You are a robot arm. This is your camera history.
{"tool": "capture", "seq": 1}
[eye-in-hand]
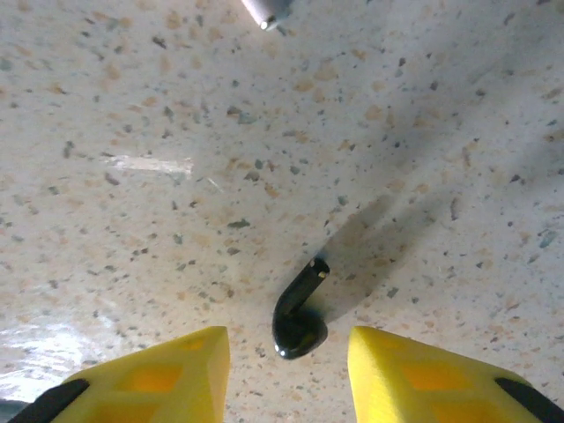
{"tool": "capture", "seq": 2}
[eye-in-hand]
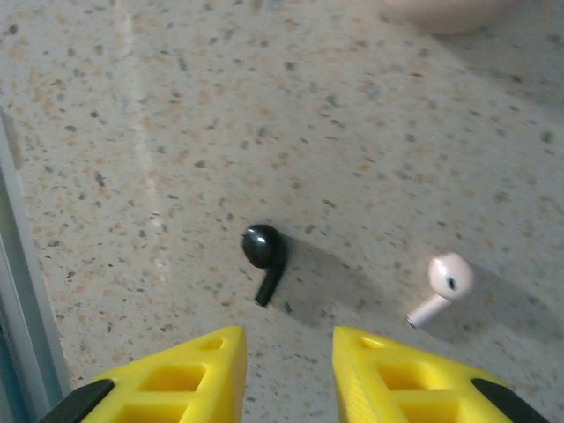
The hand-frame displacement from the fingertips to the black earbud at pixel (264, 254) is 0.008 metres to the left, 0.006 metres up and 0.035 metres forward.
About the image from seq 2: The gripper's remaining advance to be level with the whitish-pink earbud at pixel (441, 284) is 0.031 metres.
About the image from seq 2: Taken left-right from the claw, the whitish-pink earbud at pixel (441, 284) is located 0.055 metres to the right.
